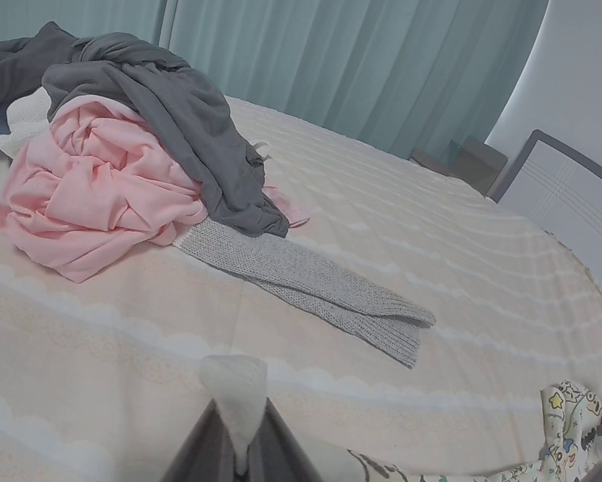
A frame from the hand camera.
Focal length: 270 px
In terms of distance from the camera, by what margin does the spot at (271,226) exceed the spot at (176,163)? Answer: 7.1 centimeters
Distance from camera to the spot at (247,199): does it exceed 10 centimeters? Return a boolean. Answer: True
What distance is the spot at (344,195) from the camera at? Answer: 45.0 centimeters
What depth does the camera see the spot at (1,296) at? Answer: 9.7 centimeters
